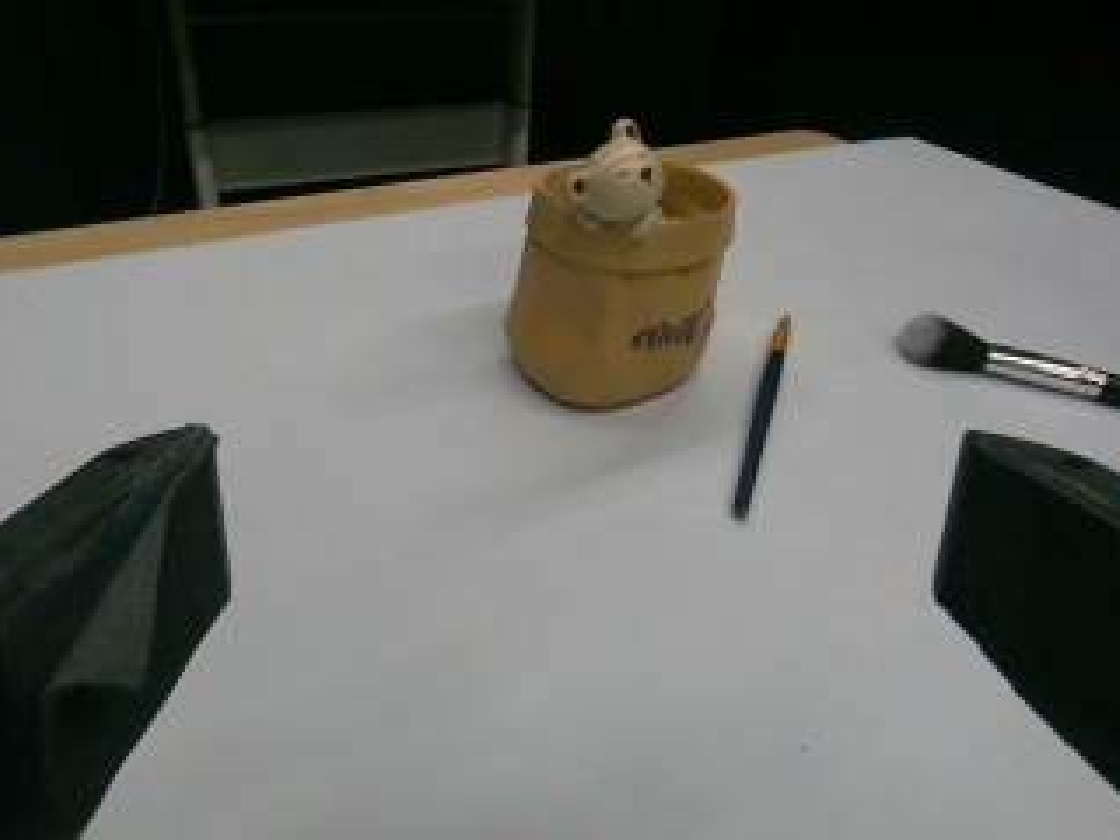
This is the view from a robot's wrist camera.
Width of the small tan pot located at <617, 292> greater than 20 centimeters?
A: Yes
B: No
B
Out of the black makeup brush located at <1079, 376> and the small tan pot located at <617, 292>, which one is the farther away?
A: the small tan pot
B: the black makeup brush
B
